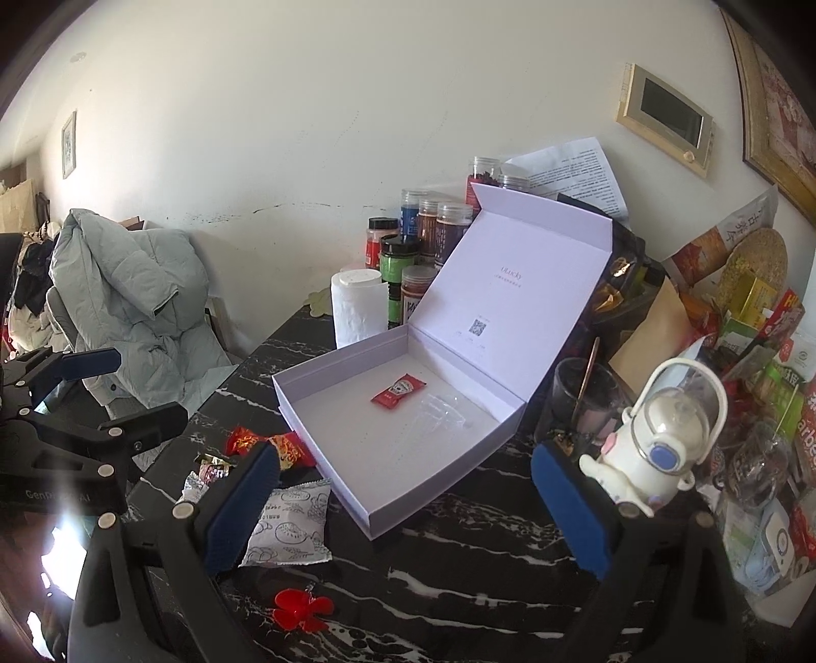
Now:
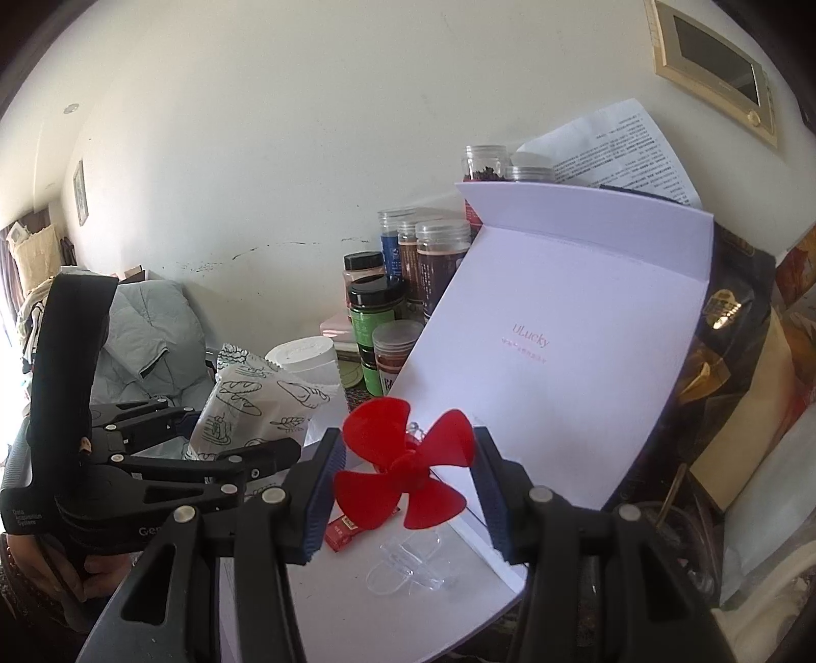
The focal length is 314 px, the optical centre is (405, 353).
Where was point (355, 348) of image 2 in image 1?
hidden
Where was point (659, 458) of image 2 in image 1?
[585, 343]
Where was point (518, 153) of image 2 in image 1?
[506, 164]
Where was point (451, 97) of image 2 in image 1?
[465, 116]
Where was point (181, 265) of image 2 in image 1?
[191, 216]
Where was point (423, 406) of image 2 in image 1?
[443, 314]
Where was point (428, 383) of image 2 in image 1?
[446, 300]
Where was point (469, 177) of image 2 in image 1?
[473, 177]
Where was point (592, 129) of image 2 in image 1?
[560, 155]
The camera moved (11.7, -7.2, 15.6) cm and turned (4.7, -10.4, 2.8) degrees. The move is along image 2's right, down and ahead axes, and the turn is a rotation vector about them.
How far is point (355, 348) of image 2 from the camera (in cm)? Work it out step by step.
Match in image 1: hidden, so can't triangulate
Depth: about 50.3 cm
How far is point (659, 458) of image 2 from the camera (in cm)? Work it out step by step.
Match in image 1: (585, 343)
Lens distortion: too large to triangulate
Depth: about 15.8 cm
